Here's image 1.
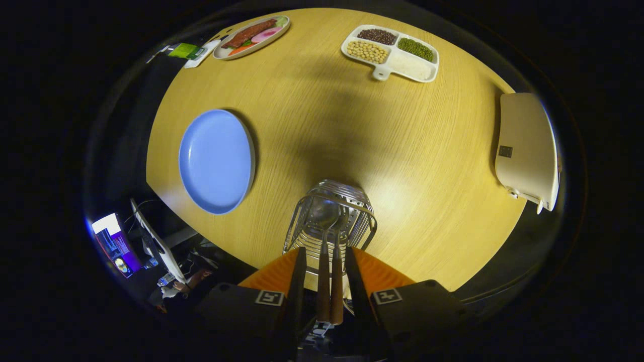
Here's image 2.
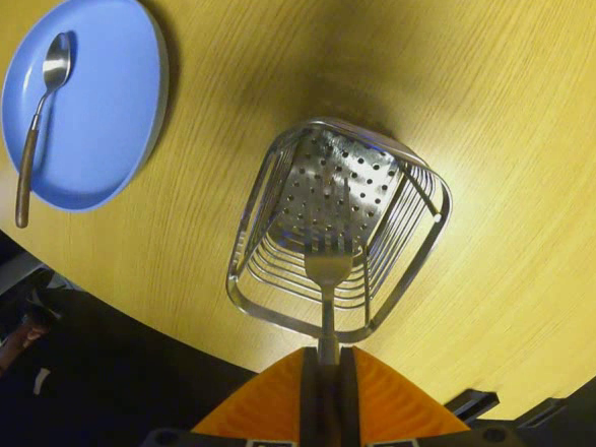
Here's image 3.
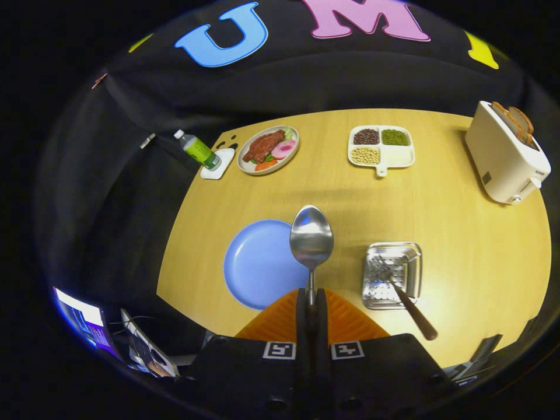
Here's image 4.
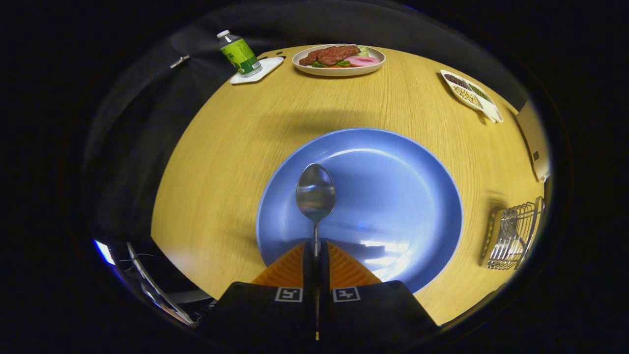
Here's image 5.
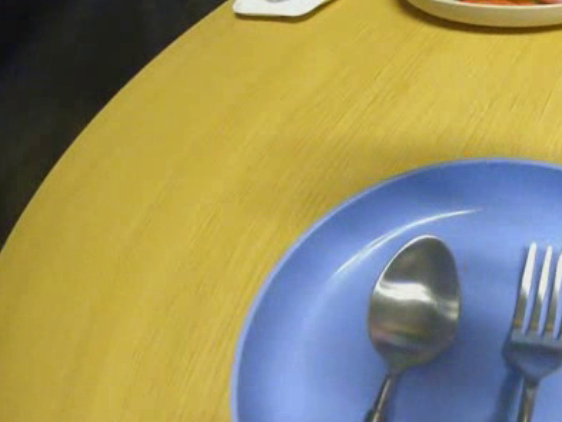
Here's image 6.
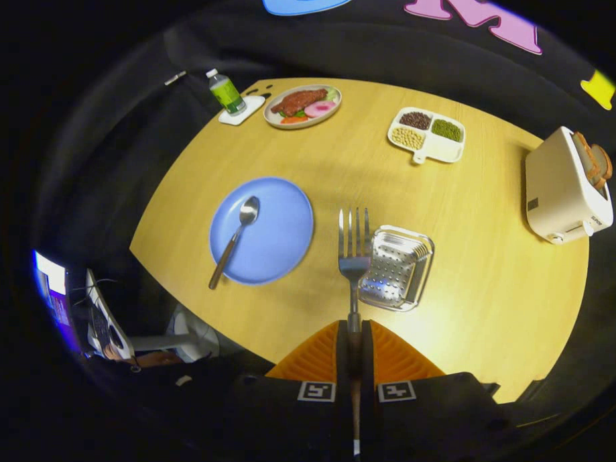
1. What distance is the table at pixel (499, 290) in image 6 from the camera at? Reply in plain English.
Seen from the camera, the table at pixel (499, 290) in image 6 lies at a depth of 23.9 centimeters.
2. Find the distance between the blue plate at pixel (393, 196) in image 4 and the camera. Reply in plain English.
From where the picture was taken, the blue plate at pixel (393, 196) in image 4 is about 15.2 centimeters away.
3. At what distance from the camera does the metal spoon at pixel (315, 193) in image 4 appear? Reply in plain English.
The metal spoon at pixel (315, 193) in image 4 appears at a camera distance of 15.6 centimeters.
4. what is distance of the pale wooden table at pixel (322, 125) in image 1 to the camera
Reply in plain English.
The pale wooden table at pixel (322, 125) in image 1 is at a depth of 21.6 centimeters.
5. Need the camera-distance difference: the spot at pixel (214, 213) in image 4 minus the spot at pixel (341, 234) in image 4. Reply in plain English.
Along the viewing axis, the spot at pixel (214, 213) in image 4 lies beyond the spot at pixel (341, 234) in image 4 by 4.6 centimeters.
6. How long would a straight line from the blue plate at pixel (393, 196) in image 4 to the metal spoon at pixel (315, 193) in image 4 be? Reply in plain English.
The straight-line distance between the blue plate at pixel (393, 196) in image 4 and the metal spoon at pixel (315, 193) in image 4 is 8.0 centimeters.
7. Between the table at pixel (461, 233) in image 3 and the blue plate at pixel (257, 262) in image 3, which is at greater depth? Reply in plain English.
Between the table at pixel (461, 233) in image 3 and the blue plate at pixel (257, 262) in image 3, the one lying at greater depth is the blue plate.
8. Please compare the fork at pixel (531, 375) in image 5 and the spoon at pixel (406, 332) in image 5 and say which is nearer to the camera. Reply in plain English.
The fork at pixel (531, 375) in image 5 and the spoon at pixel (406, 332) in image 5 differ in depth, and the closer of them is the fork.
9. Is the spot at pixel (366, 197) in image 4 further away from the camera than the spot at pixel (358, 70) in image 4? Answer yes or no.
no
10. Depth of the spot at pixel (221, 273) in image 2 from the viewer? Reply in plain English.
Looking through the camera, the spot at pixel (221, 273) in image 2 is about 27.8 centimeters away.
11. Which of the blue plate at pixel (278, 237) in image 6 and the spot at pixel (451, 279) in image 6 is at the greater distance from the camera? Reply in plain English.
From the camera's viewpoint, the farther of the blue plate at pixel (278, 237) in image 6 and the spot at pixel (451, 279) in image 6 is the blue plate at pixel (278, 237) in image 6.
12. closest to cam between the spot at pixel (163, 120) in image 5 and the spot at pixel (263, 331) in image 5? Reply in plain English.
The nearer to the camera, of the spot at pixel (163, 120) in image 5 and the spot at pixel (263, 331) in image 5, is the spot at pixel (263, 331) in image 5.
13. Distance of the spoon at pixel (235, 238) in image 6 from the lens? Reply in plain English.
The distance from the camera to the spoon at pixel (235, 238) in image 6 is 38.7 centimeters.
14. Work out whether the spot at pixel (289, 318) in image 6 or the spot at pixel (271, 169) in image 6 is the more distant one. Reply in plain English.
Ranking the spot at pixel (289, 318) in image 6 and the spot at pixel (271, 169) in image 6 by depth, the farther comes out as the spot at pixel (271, 169) in image 6.
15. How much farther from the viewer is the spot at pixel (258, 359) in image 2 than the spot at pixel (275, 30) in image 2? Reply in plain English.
Compared with the spot at pixel (275, 30) in image 2, the spot at pixel (258, 359) in image 2 is farther from the lens by 13.1 centimeters.
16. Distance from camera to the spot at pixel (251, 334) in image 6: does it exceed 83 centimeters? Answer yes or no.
no
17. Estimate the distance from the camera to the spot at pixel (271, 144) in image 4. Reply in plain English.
The camera sees the spot at pixel (271, 144) in image 4 at a depth of 21.2 centimeters.
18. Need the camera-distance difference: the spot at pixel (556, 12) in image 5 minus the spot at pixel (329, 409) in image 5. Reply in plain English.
The depth gap between the spot at pixel (329, 409) in image 5 and the farther spot at pixel (556, 12) in image 5 is 8.3 centimeters.
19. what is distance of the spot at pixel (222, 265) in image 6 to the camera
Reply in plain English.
From the lens, the spot at pixel (222, 265) in image 6 is about 36.2 centimeters away.
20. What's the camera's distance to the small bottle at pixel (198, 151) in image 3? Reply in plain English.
The estimated depth of the small bottle at pixel (198, 151) in image 3 from the camera is 56.6 centimeters.
